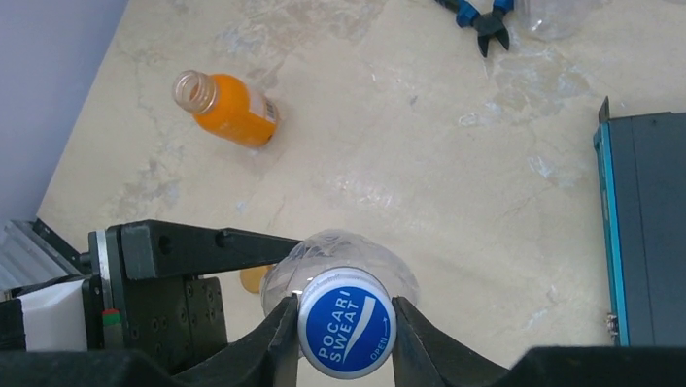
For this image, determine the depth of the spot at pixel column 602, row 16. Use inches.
Approx. 14.7 in
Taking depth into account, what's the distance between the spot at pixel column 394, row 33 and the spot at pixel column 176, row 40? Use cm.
Approx. 31.2 cm
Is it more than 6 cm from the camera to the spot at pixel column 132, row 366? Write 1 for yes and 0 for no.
0
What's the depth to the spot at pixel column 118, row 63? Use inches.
Approx. 24.5 in
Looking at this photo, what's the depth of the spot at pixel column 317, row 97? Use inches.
Approx. 18.9 in
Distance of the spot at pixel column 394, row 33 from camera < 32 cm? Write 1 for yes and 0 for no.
0
